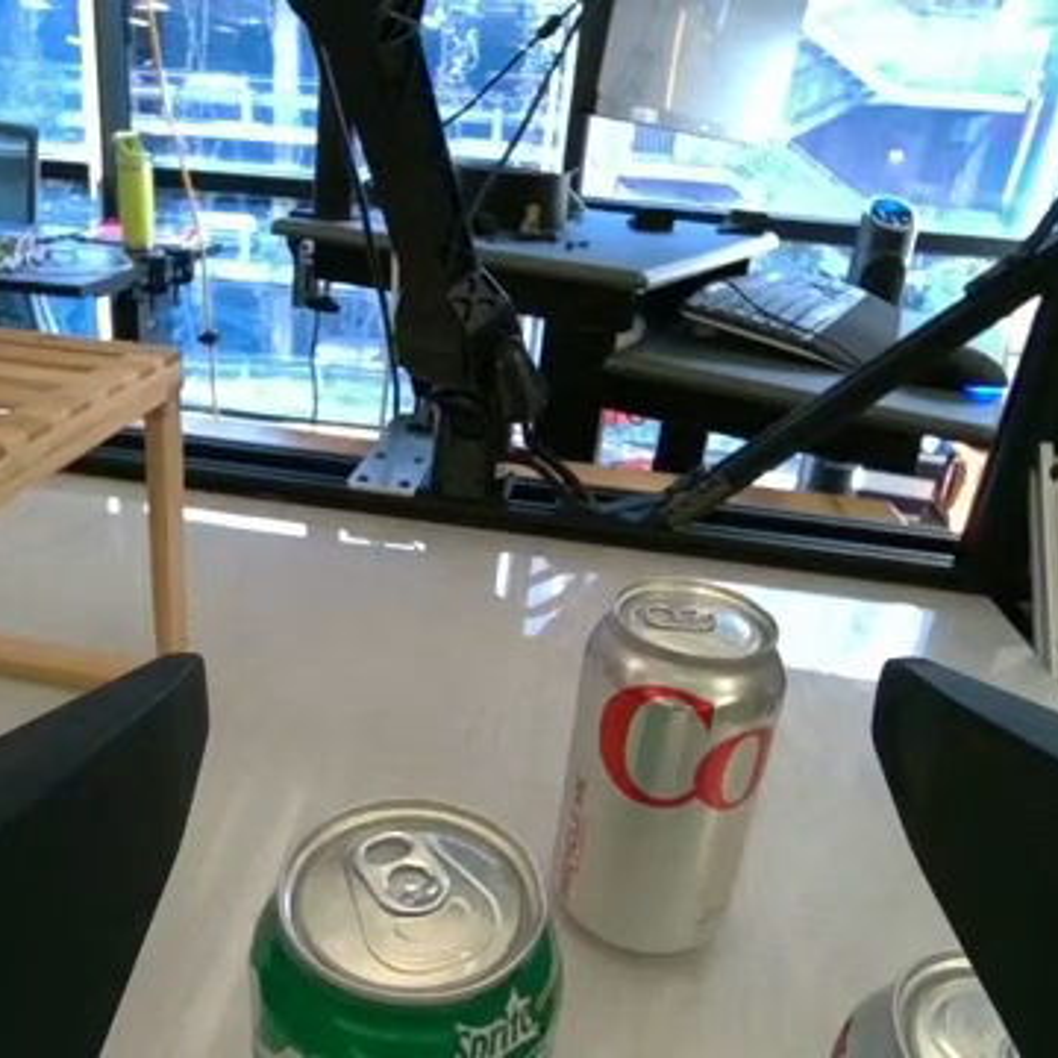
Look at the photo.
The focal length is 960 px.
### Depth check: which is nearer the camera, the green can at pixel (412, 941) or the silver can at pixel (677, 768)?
green can

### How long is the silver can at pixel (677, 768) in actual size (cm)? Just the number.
13.2

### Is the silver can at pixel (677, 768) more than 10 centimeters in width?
nope

